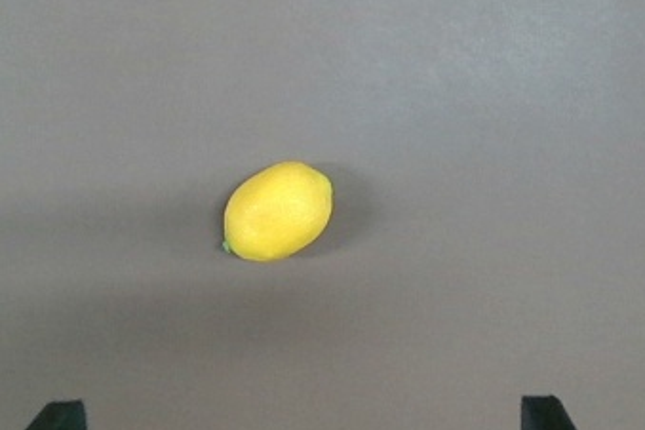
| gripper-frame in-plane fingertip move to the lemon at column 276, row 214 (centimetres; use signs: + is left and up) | [4, -3] |
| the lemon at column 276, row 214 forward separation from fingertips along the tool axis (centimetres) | 36 |
